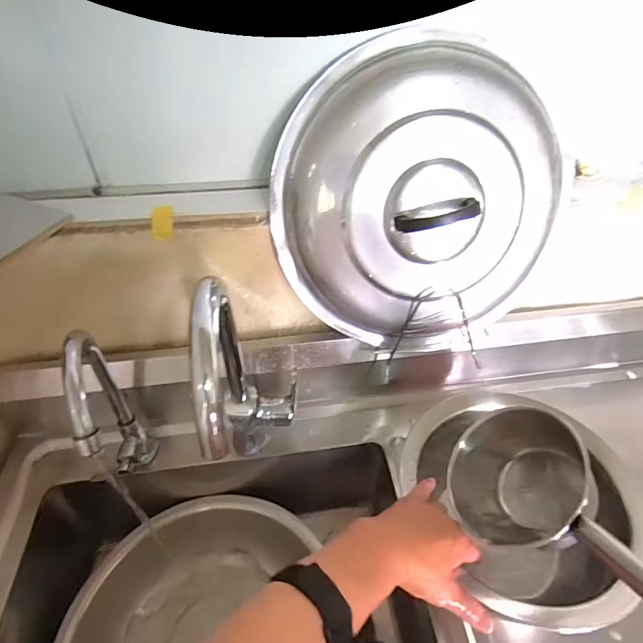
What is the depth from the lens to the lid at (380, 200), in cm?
51.6
